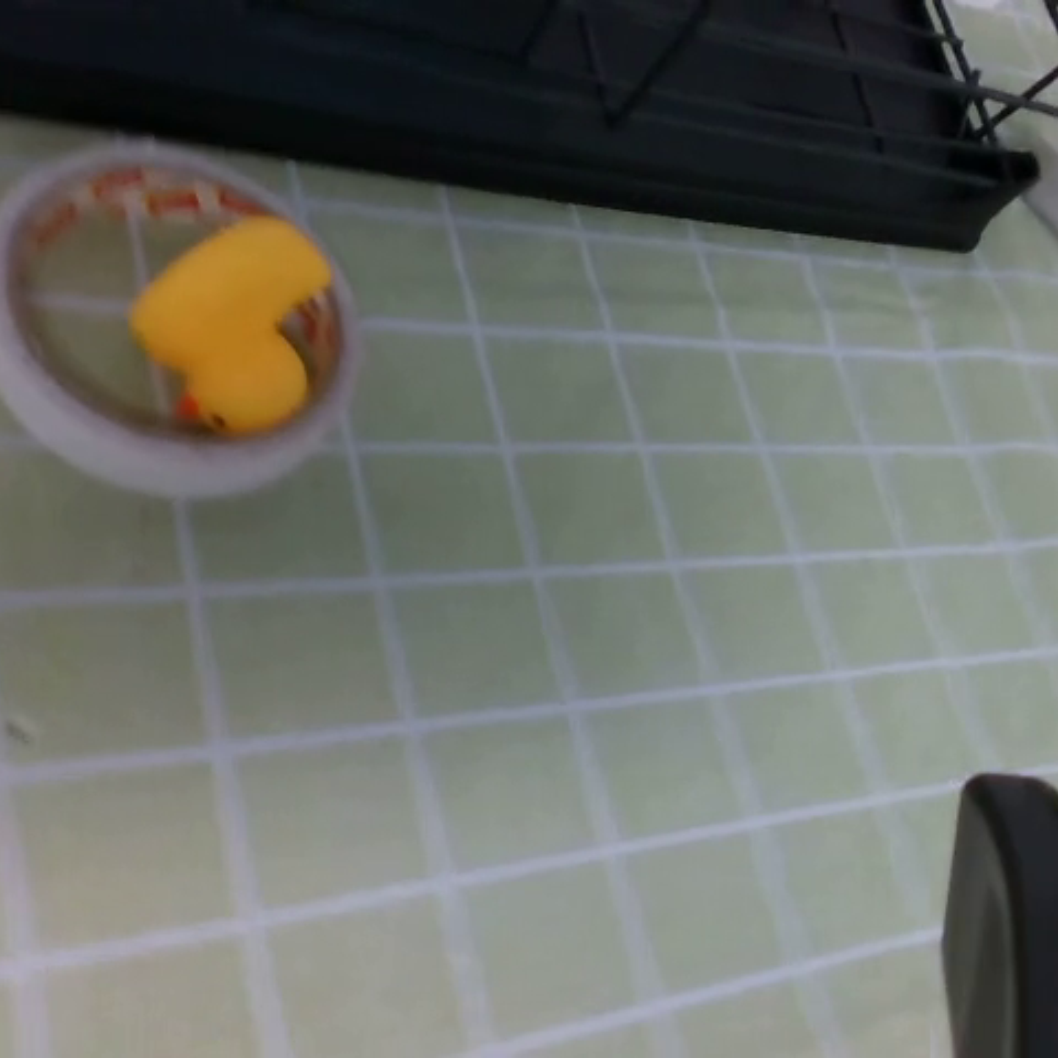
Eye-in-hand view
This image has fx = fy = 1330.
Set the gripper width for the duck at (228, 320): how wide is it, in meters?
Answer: about 0.047 m
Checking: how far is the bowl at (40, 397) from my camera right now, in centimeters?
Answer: about 31.6 cm
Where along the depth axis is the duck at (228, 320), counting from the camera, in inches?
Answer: about 12.9 in
